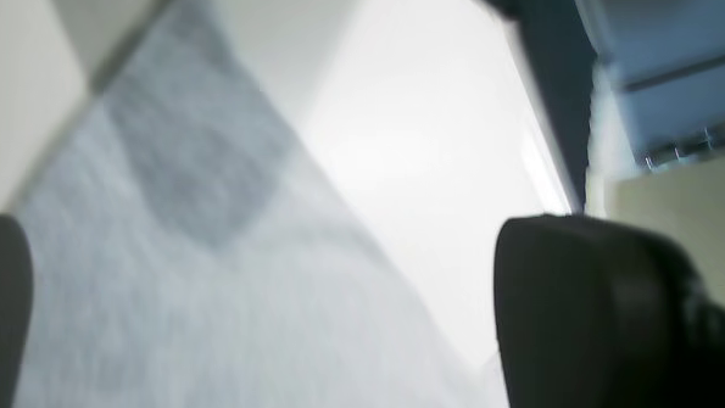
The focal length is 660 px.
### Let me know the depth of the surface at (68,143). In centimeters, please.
24.1 cm

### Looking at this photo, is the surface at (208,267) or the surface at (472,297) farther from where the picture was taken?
the surface at (472,297)

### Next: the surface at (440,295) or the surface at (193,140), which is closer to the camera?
the surface at (193,140)

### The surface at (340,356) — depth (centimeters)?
37.2 cm

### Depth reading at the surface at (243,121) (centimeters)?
33.2 cm

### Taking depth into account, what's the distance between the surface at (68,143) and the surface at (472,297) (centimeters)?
37.9 cm

